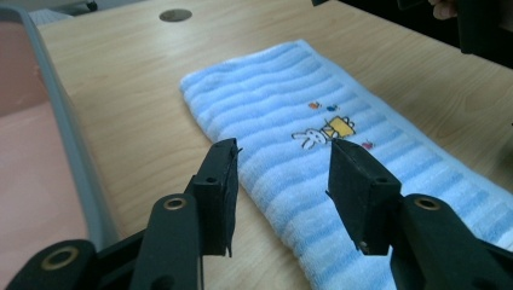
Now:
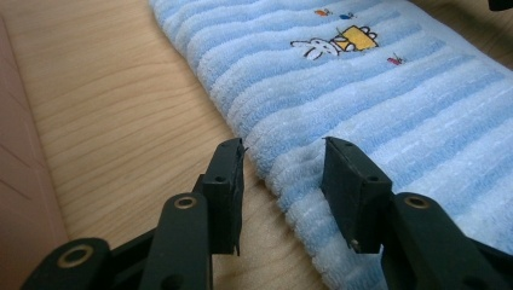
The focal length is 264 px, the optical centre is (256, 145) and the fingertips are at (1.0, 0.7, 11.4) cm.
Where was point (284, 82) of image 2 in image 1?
[290, 167]
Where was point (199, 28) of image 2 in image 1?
[226, 125]
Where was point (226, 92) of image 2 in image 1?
[250, 175]
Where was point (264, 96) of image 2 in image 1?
[276, 178]
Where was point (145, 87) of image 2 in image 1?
[186, 168]
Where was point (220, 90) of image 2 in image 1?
[245, 173]
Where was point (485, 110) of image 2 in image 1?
[429, 186]
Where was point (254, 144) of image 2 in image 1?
[272, 214]
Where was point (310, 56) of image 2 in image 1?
[306, 146]
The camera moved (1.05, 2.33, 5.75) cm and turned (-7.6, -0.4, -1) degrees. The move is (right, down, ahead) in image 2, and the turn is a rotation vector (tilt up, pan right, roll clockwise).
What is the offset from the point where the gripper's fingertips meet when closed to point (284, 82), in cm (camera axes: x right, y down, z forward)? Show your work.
Match in image 1: (290, 167)
Lens distortion: small
Corrected for the turn = (290, 167) rotated by (7.6, 0.4, 1) degrees = (292, 133)
Disparity in y = 133 − 82 = 51 px
Pixels from centre = 133 − 145 = -12 px
Depth = (focal length × move down − pixels from centre × move ahead) / disparity = (264 × 2.33 − (-12) × 5.75) / 51 = (615.12 − (-69)) / 51 = 684.12 / 51 = 13.4 cm
Right of the camera = (x − centre x) × depth / focal length = (284 − 256) × 13.4 / 264 = 1.4 cm
Down from the camera = (y − centre y) × depth / focal length = (82 − 145) × 13.4 / 264 = -3.2 cm
From the fingertips = (right, down, depth) − fingertips = (1.4, -3.2, 13.4) − (1.0, 0.7, 11.4) = (0.4, -3.9, 2.0) cm
Would closing now pinch that exact spot? no
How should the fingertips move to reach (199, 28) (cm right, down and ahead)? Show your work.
Match in image 1: (226, 125)
Lens distortion: small
Corrected for the turn = (226, 125) rotated by (7.6, 0.4, 1) degrees = (228, 89)
Disparity in y = 89 − 28 = 61 px
Pixels from centre = 89 − 145 = -56 px
Depth = (focal length × move down − pixels from centre × move ahead) / disparity = (264 × 2.33 − (-56) × 5.75) / 61 = (615.12 − (-322)) / 61 = 937.12 / 61 = 15.4 cm
Right of the camera = (x − centre x) × depth / focal length = (199 − 256) × 15.4 / 264 = -3.3 cm
Down from the camera = (y − centre y) × depth / focal length = (28 − 145) × 15.4 / 264 = -6.8 cm
From the fingertips = (right, down, depth) − fingertips = (-3.3, -6.8, 15.4) − (1.0, 0.7, 11.4) = (-4.3, -7.5, 4.0) cm
Would closing now pinch that exact spot? no
